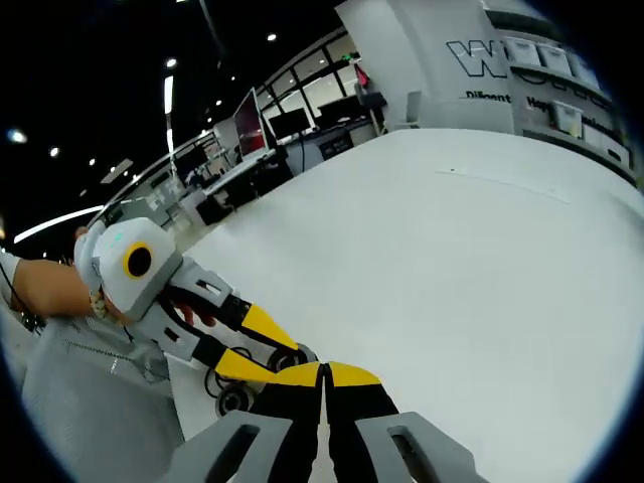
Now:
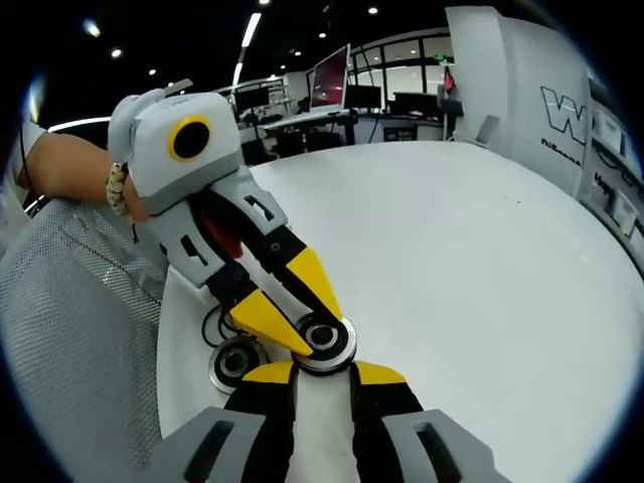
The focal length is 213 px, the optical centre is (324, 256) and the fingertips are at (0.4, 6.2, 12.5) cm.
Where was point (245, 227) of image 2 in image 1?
[204, 305]
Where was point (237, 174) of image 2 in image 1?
[184, 266]
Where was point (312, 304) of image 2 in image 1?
[273, 344]
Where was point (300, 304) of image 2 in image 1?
[267, 346]
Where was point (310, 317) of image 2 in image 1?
[277, 353]
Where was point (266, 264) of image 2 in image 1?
[231, 325]
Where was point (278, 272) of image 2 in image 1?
[241, 329]
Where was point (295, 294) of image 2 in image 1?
[260, 340]
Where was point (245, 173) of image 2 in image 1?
[189, 262]
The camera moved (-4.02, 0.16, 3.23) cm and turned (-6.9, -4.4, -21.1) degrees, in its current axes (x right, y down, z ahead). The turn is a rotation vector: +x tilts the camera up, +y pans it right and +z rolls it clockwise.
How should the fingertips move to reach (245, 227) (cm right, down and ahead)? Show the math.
Same point in image 1: (204, 305)
Lens distortion: too large to triangulate
Estimated depth ≈ 13.5 cm
Right of the camera ≈ -5.3 cm
Down from the camera ≈ -1.9 cm
Offset = (right, down, depth) − fingertips = (-5.3, -1.9, 13.5) − (0.4, 6.2, 12.5) = (-5.7, -8.1, 1.0) cm
Between the fingers? no
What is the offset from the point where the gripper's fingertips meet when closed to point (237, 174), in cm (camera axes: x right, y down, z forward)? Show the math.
Same point in image 1: (184, 266)
Lens distortion: too large to triangulate
Estimated depth ≈ 13.1 cm
Right of the camera ≈ -6.0 cm
Down from the camera ≈ -5.7 cm
Offset = (right, down, depth) − fingertips = (-6.0, -5.7, 13.1) − (0.4, 6.2, 12.5) = (-6.4, -11.9, 0.6) cm
Between the fingers? no
